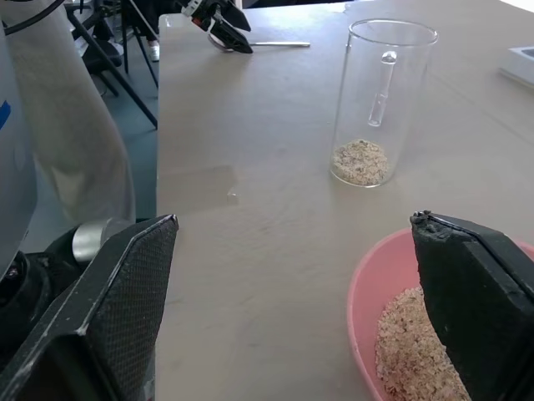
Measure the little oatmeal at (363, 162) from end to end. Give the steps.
Physical size ≈ 5.2 cm
Edge pixels: (331, 162), (387, 162)
Apparent size = 387 - 331 = 56 px
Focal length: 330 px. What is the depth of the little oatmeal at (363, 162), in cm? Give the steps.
Depth = focal length × physical size / apparent size = 330 × 5.2 / 56 = 30.6 cm
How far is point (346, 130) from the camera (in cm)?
29.8
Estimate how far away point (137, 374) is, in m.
0.067
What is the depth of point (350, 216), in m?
0.281
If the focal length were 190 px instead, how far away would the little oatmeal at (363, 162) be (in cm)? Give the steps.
Depth = focal length × physical size / apparent size = 190 × 5.2 / 56 = 17.6 cm
